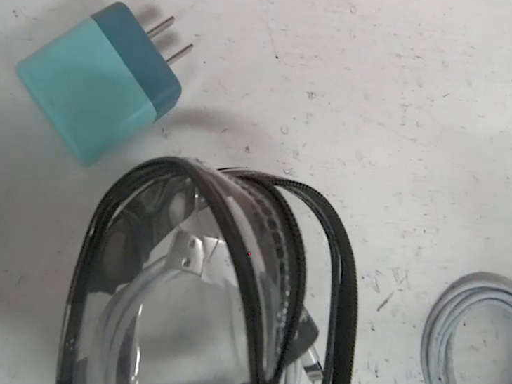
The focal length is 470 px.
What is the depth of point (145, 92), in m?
0.17
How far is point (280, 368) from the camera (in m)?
0.09
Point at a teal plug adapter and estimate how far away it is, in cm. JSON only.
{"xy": [100, 80], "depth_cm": 16.8}
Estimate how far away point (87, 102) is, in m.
0.17
